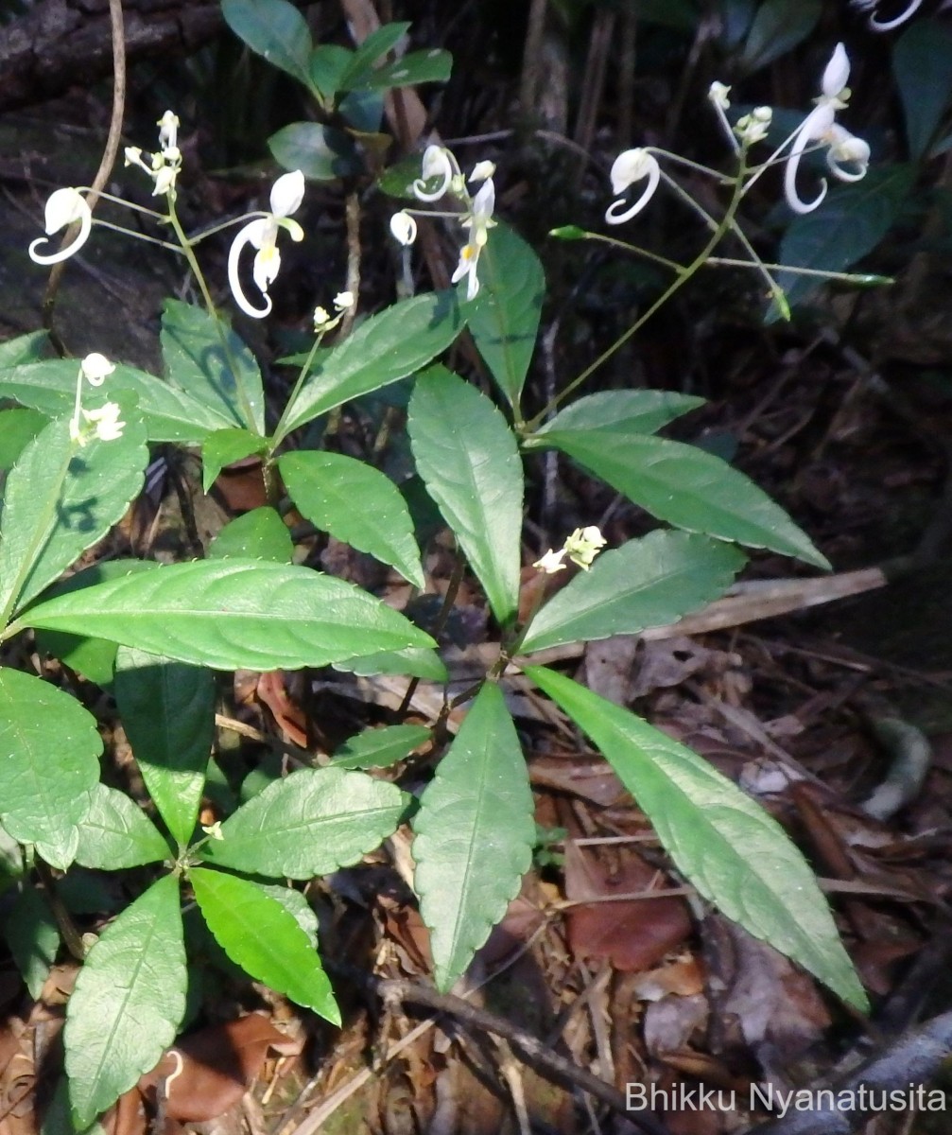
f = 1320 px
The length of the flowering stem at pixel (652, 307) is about 8.7 cm.
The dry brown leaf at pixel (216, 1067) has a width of 2.4 cm.
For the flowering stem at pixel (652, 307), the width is 0.2 cm.
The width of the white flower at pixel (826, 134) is 1.7 cm.
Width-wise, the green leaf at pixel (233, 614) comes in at 2.3 cm.
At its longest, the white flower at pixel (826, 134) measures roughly 4.1 cm.
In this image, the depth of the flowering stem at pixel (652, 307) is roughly 32.8 cm.
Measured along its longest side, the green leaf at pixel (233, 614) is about 8.2 cm.
